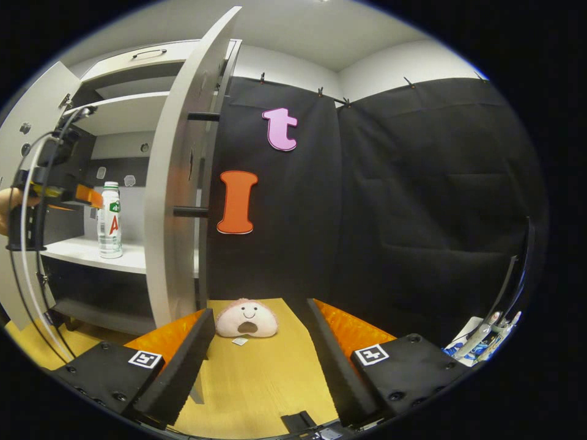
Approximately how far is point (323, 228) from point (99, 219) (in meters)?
0.997

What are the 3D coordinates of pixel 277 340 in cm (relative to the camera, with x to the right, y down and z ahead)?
(-3.5, 52.5, 62.1)

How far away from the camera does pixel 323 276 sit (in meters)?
1.112

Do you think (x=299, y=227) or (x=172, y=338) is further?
(x=299, y=227)

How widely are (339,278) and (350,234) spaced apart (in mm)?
309

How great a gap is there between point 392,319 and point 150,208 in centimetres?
116.1

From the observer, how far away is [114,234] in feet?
0.984

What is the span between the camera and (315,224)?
1.047 meters

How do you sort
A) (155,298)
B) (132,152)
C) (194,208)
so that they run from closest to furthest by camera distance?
(155,298) → (194,208) → (132,152)

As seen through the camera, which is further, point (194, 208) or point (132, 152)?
point (132, 152)

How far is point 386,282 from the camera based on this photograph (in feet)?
2.996

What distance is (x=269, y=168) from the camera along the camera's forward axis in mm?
909

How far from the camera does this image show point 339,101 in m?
1.099

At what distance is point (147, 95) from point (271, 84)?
0.851 metres

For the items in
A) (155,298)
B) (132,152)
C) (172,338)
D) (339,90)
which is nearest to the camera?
(172,338)

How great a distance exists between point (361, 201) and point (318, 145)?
16.76 inches

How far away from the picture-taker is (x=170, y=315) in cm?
11.9

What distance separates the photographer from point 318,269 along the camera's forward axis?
3.576 ft

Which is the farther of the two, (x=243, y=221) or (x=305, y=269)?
(x=305, y=269)

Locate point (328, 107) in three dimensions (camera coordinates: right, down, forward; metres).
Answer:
(0.267, -0.818, 1.055)

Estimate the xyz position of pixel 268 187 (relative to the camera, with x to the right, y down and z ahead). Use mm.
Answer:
(-118, -174, 914)

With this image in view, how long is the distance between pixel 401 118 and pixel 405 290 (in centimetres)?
100.8

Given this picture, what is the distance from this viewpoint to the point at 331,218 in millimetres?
1090
